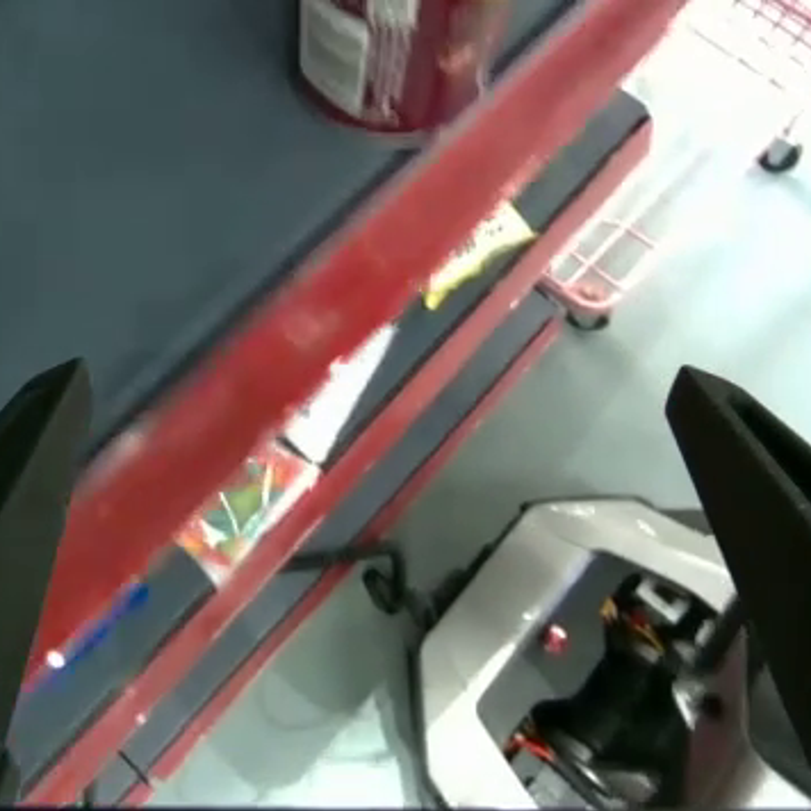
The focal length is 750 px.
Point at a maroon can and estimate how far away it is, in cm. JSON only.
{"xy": [399, 55], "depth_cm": 20.9}
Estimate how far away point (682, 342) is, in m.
1.247
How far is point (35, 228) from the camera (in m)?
0.227
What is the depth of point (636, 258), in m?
1.230
